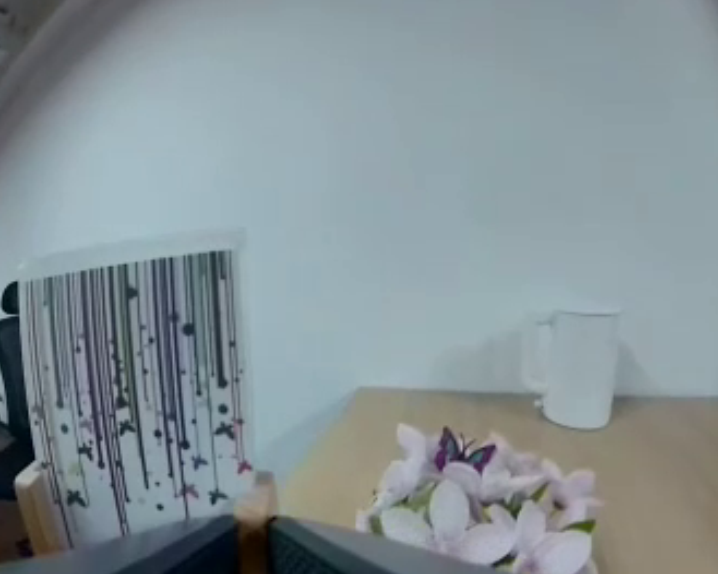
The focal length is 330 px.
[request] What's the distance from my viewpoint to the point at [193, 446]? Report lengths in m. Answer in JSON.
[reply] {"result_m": 0.090}
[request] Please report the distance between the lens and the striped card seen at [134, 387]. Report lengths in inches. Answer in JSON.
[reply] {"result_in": 3.5}
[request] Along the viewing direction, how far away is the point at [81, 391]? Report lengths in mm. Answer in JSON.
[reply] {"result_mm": 84}
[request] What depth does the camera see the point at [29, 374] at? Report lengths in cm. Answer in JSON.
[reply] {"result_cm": 8.0}
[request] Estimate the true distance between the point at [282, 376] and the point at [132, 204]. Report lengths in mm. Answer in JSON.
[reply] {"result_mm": 877}
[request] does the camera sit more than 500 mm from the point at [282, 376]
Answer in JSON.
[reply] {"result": true}
